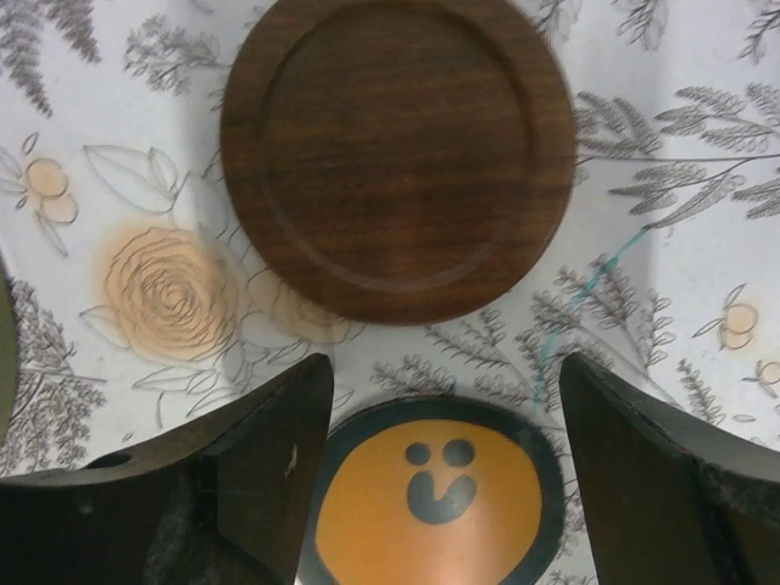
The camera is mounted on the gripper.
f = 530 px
is the robot hand on the right or left of the brown coaster at <399, 133> in this shot?
right
i'm wondering: would 0.02 meters forward take the fingertips past the brown coaster at <399, 133>?
no
Straight-line check: does the smiley coaster at <438, 505> lie more than 0.1 meters from the fingertips?
no
